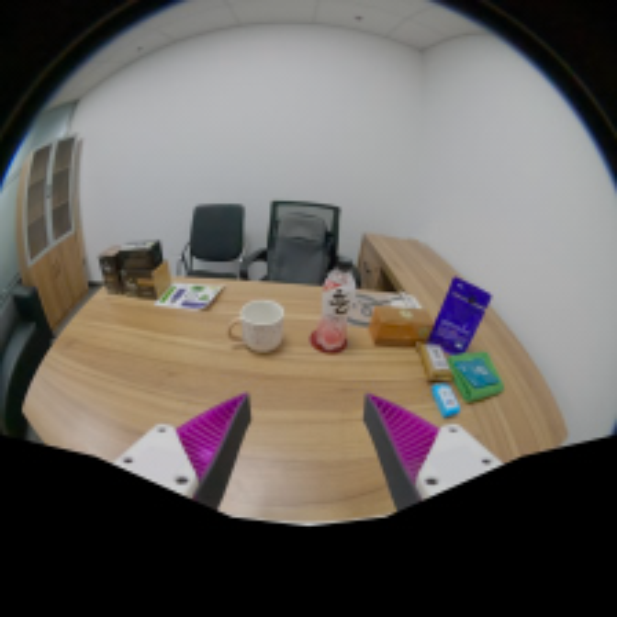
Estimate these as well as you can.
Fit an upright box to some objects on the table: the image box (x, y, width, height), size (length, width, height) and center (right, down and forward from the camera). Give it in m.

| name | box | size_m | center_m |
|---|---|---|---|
| small blue packet | [432, 383, 28, 36] | [0.079, 0.048, 0.023] | [0.292, 0.198, 0.424] |

